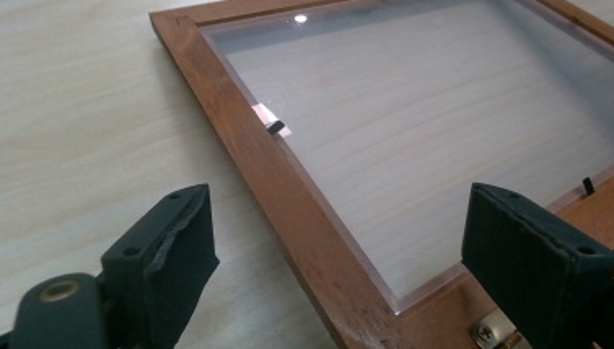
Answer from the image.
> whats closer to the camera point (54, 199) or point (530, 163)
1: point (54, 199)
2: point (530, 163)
1: point (54, 199)
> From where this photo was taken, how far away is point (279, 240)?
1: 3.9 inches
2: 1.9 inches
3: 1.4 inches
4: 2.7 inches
1: 3.9 inches
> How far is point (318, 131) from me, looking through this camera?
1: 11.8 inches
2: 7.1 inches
2: 7.1 inches
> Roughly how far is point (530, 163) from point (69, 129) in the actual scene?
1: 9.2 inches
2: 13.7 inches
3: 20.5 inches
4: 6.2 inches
1: 9.2 inches
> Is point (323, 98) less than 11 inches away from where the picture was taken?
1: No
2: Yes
2: Yes
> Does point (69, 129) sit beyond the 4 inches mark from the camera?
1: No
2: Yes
2: Yes
